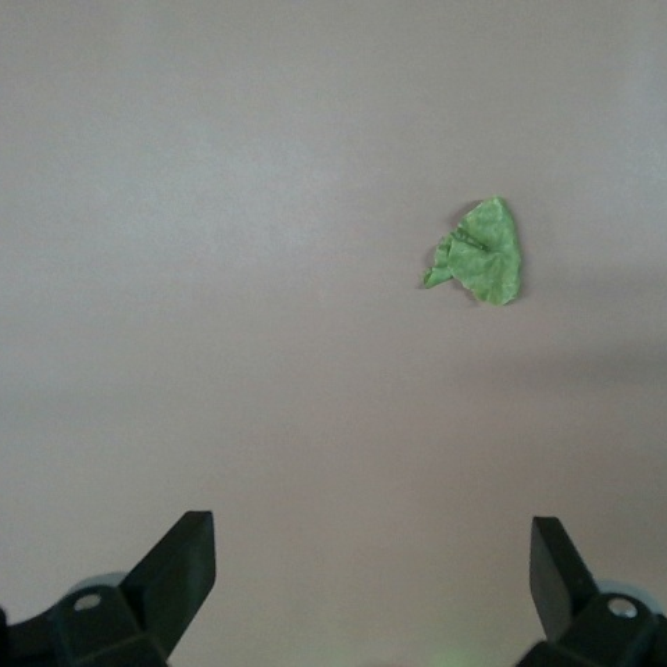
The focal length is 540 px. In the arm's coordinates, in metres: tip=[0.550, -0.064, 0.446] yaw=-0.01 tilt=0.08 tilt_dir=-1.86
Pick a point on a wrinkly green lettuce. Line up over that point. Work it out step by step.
Wrinkly green lettuce: at (478, 256)
Going straight down, the gripper lands at: (406, 330)
Offset right in the image ≈ 0.078 m
Offset up in the image ≈ 0.082 m
Image right, in the arm's axes = (cos(yaw), sin(yaw)) = (cos(-0.01), sin(-0.01)) = (1.000, -0.010)
Image up, in the arm's axes = (-sin(yaw), cos(yaw)) = (0.010, 1.000)
Move = offset right * image right + offset up * image up = 0.078 * (1.000, -0.010) + 0.082 * (0.010, 1.000) = (0.079, 0.081) m
Goal = tip + move = (0.550, -0.064) + (0.079, 0.081) = (0.629, 0.017) m
Distance to move = sqrt(0.079^2 + 0.081^2) = 0.113 m
Lined up to begin with (within 0.02 m)? 0.113 >= 0.02, so no
